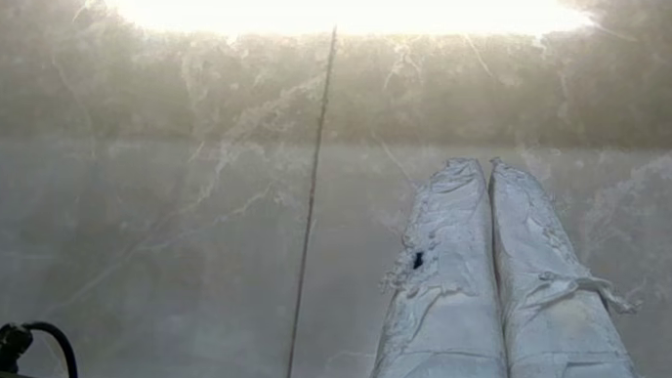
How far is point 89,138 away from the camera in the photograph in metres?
0.81

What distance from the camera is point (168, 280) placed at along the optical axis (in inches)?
27.85

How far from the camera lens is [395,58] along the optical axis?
79.7 cm

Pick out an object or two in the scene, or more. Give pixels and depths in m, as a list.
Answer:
- floor [195,189]: 0.751 m

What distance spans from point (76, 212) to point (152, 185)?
88 millimetres

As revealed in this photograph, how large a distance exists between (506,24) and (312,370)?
492 millimetres

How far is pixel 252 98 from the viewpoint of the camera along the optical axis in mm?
798

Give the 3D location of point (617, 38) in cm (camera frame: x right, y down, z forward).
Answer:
(36.6, -19.7, 78.4)

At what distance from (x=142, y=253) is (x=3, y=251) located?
0.527ft

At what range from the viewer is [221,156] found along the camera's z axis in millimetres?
766

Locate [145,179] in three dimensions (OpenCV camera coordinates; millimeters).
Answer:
(-216, -10, 767)

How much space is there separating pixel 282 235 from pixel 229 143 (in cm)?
14.0

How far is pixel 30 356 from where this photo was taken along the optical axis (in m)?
0.68

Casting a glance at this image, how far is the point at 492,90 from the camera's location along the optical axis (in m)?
0.76

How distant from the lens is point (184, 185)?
29.77 inches
